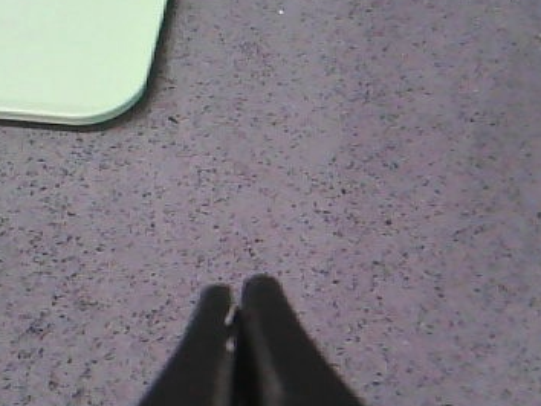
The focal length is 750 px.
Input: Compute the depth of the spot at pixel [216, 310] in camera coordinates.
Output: 10.4 centimetres
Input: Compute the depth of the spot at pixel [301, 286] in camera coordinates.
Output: 34.1 centimetres
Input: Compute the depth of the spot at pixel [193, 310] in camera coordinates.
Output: 33.0 centimetres
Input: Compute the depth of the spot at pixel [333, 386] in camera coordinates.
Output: 8.5 centimetres
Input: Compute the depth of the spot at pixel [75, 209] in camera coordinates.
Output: 35.9 centimetres
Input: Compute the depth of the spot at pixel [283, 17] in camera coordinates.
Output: 45.5 centimetres
